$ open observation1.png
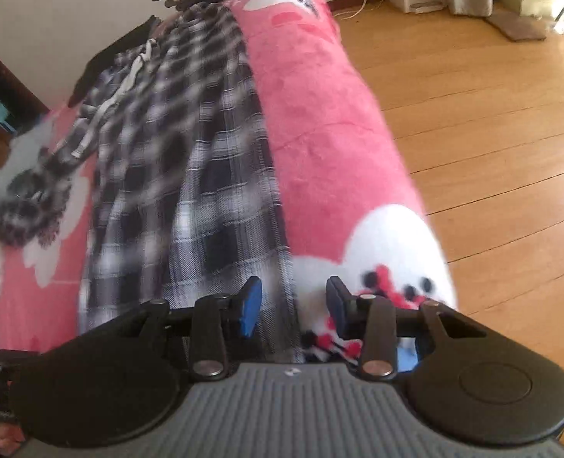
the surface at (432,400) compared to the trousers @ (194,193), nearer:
surface at (432,400)
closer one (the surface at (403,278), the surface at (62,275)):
surface at (403,278)
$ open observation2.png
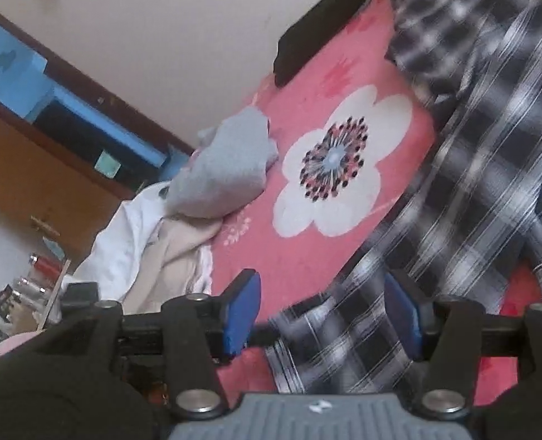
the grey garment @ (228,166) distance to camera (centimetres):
67.3
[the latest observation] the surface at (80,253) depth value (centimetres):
233.9
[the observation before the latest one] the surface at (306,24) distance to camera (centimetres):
33.6
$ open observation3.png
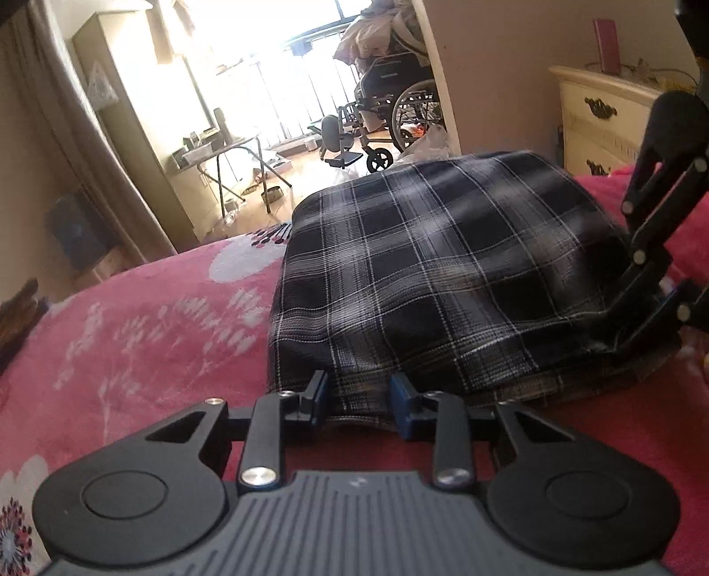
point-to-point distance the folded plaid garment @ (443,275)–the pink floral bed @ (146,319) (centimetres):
29.1
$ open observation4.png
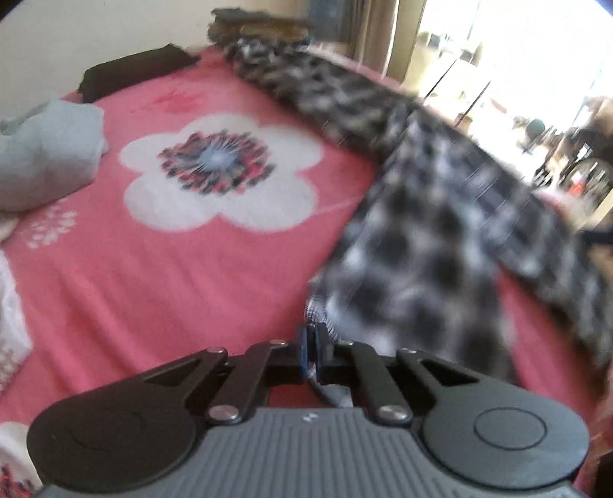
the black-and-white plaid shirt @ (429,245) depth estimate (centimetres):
25.3
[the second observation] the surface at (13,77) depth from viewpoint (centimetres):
223.8
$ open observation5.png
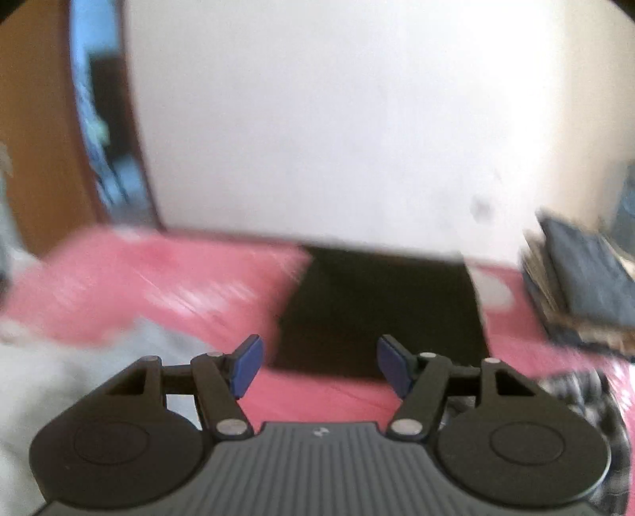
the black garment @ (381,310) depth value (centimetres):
39.9
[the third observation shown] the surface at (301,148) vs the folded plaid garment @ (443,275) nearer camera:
folded plaid garment @ (443,275)
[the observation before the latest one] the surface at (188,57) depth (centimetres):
55.2
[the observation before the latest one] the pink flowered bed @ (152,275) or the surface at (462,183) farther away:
surface at (462,183)
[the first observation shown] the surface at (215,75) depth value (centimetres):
31.2
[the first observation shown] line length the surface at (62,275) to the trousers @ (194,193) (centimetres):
24.8
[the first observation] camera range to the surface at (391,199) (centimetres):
19.9
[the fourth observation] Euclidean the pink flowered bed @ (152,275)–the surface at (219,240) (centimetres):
6.3
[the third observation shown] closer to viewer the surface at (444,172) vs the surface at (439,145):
surface at (444,172)
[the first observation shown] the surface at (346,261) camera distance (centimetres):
17.4
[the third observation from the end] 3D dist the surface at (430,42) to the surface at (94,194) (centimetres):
169.1
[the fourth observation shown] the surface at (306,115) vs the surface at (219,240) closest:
surface at (219,240)
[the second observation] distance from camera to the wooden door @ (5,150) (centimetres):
232.7
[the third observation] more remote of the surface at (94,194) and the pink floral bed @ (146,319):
surface at (94,194)
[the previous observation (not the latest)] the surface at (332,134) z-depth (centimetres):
34.6
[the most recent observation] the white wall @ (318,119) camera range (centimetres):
114.9
